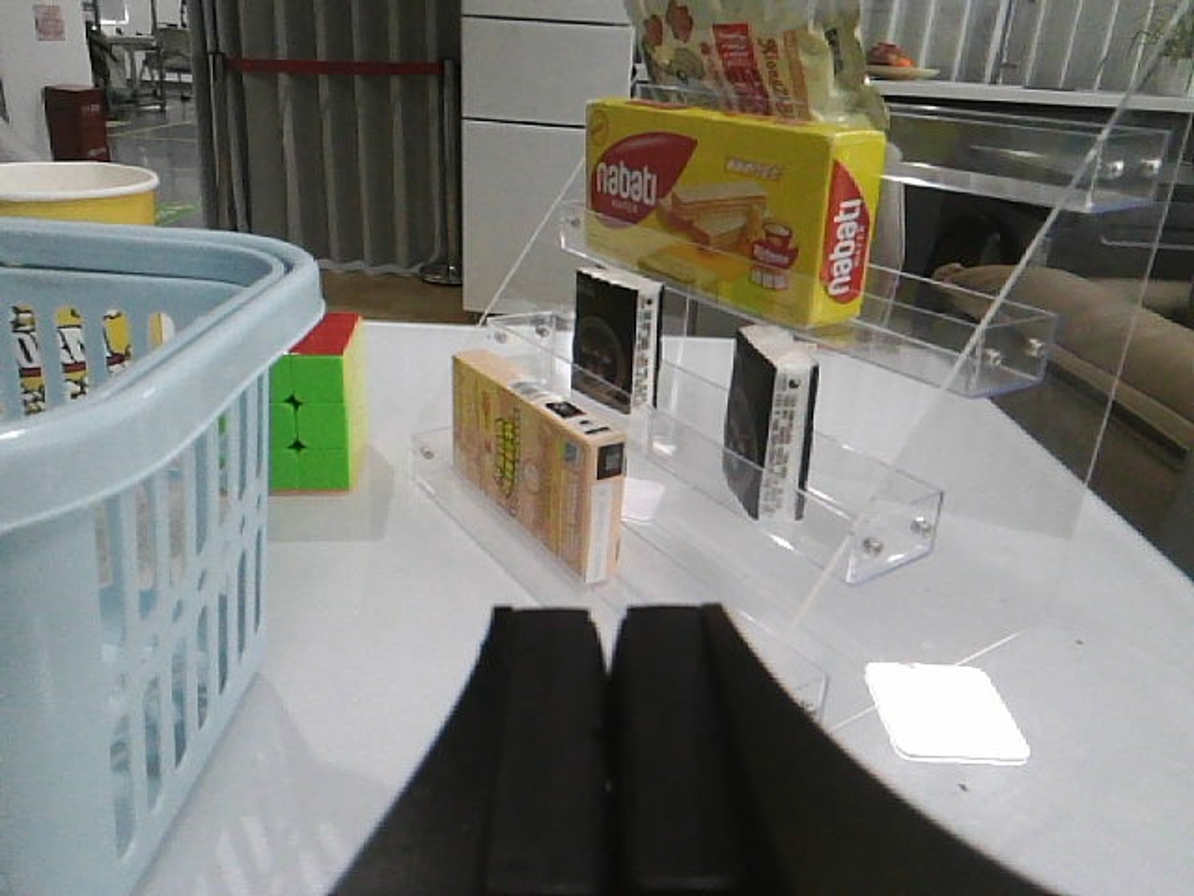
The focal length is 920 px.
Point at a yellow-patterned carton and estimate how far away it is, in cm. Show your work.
Location: (749, 210)
Endpoints: (716, 295), (738, 113)
Size in the image = sqrt((738 - 716)**2 + (295 - 113)**2) = 183 px
Physical size ~ 9.1 cm
Distance = focal length * physical size / size in the image = 920 * 9.1 / 183 = 45.7 cm
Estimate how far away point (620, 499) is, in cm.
47.2
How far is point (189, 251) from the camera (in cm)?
37.3
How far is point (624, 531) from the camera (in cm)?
54.7
